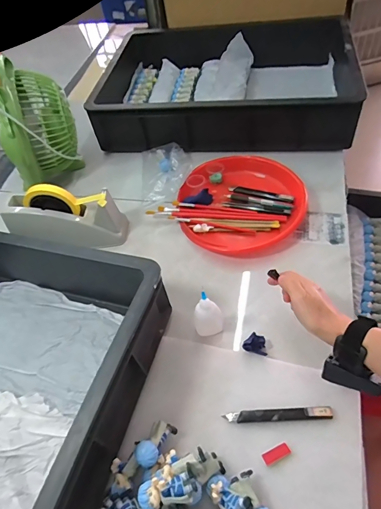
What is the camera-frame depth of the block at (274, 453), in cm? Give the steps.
Edge pixels: (263, 461), (289, 447)
True size across the view ≈ 3.6 cm
Size in pixels = √((289 - 263)² + (461 - 447)²) = 30 px
Focal length ≈ 360 px
Distance from the camera = focal length · true size / size in pixels = 360 · 3.6 / 30 = 43.2 cm
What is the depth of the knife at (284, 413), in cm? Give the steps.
Edge pixels: (222, 417), (333, 412)
True size across the view ≈ 14.3 cm
Size in pixels = √((333 - 222)² + (417 - 412)²) = 111 px
Distance from the camera = focal length · true size / size in pixels = 360 · 14.3 / 111 = 46.4 cm
